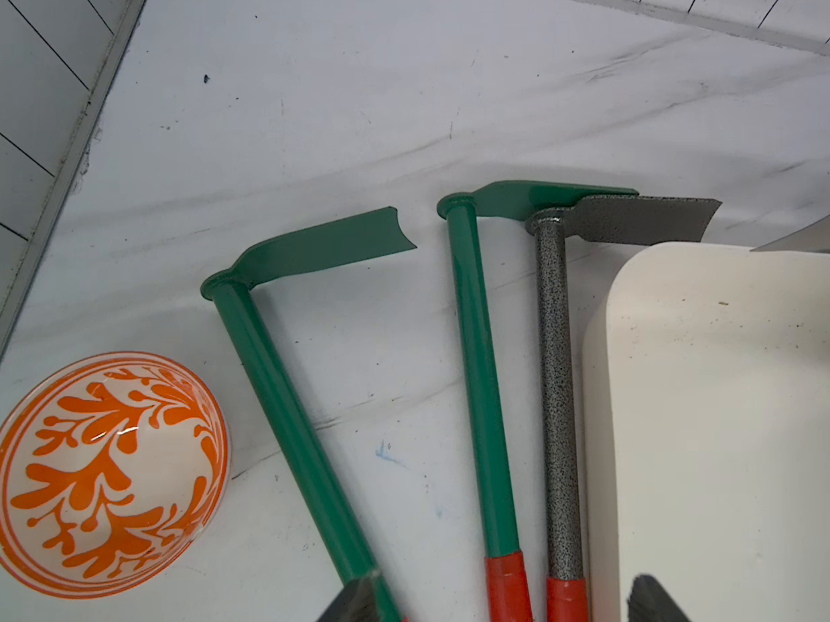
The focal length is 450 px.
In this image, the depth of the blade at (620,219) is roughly 32.3 cm.
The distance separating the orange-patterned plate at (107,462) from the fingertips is 27.5 cm.
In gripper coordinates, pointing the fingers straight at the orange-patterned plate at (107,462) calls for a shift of 21.8 cm to the left and 8.9 cm down.
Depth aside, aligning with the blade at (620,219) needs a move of 10.0 cm to the right and 1.5 cm up.
